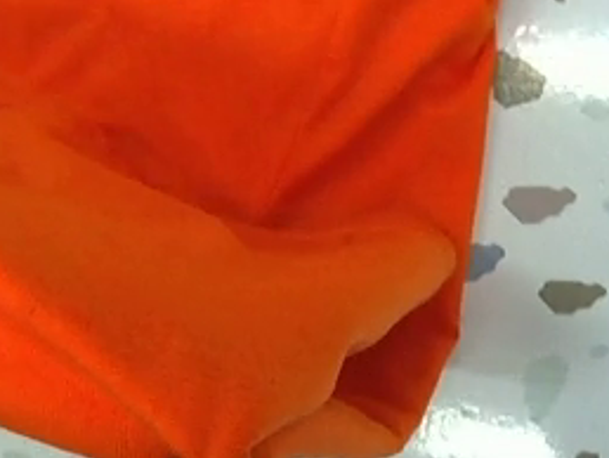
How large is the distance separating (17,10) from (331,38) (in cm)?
11.6

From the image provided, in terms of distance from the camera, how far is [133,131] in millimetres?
324

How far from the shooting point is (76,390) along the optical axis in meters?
0.139

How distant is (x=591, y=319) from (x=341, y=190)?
0.291 feet

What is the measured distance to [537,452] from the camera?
0.302m

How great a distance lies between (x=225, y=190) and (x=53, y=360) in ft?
0.590

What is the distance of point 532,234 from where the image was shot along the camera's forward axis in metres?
0.303

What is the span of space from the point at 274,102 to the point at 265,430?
188 millimetres

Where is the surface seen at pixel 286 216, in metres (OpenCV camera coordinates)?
(-0.006, -0.004, 0.314)

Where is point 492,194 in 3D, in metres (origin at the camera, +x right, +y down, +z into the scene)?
(0.059, -0.010, 0.306)

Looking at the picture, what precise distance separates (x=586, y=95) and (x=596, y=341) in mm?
75

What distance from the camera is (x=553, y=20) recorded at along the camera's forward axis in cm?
30.1

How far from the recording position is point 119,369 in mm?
131

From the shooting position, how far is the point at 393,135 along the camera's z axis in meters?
0.305

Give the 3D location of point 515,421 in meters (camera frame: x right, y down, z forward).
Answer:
(0.068, 0.063, 0.304)

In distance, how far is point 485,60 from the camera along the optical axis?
11.73 inches

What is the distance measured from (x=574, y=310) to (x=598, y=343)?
13mm

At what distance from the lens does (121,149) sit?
0.321 m
